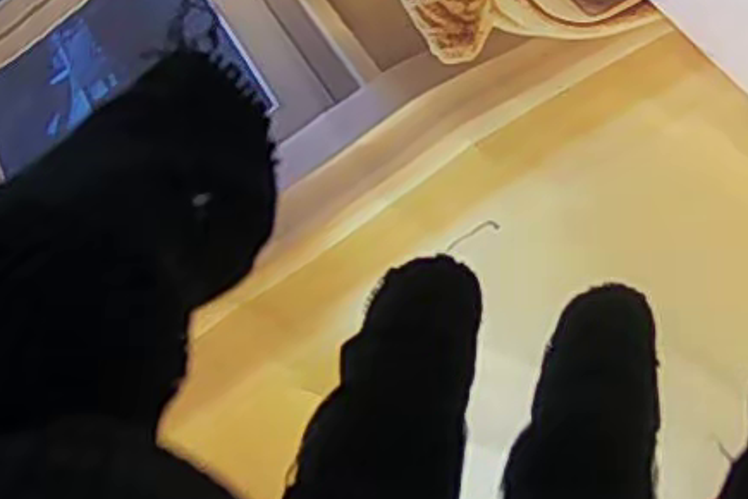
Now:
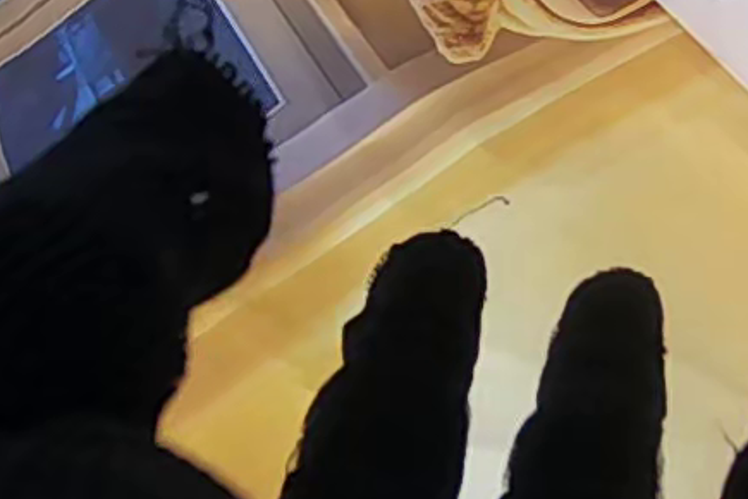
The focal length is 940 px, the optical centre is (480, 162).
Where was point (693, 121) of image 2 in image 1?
[686, 118]
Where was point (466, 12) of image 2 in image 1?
[459, 13]
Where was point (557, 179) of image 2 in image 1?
[551, 178]
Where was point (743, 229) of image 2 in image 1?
[736, 226]
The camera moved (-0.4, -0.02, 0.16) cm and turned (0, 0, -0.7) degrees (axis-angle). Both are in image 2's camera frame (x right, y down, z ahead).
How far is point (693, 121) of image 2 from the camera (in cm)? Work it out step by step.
Match in image 1: (686, 118)
Lens distortion: small
Without the rotation = (686, 118) rotated by (0, 0, 0.7) degrees = (687, 121)
Shift in x = 687 - 693 = -6 px, too small to triangulate
Depth by eye ≈ 62.2 cm
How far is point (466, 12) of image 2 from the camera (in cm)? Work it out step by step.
Match in image 1: (459, 13)
Lens distortion: small
Without the rotation = (459, 13) rotated by (0, 0, 0.7) degrees = (461, 13)
Shift in x = 461 - 466 = -5 px, too small to triangulate
Depth by eye ≈ 69.1 cm
